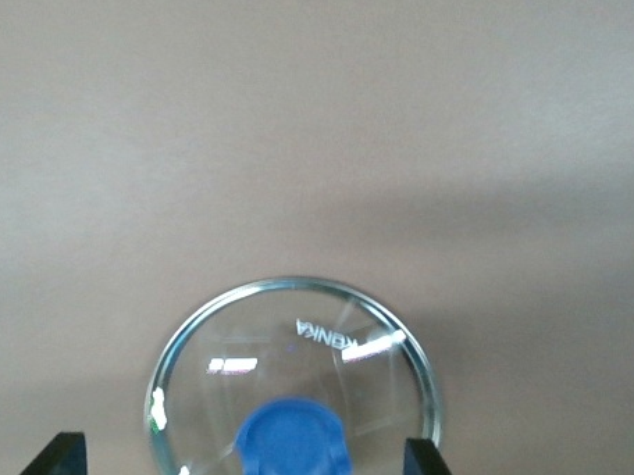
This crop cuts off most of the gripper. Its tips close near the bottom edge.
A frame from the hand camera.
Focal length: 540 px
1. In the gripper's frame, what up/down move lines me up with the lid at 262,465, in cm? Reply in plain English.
The gripper's vertical error to the lid at 262,465, expressed in its own frame, is 4.9 cm down.
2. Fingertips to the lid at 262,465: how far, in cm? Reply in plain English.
Right now, the lid at 262,465 is 11.5 cm from the gripper tips.
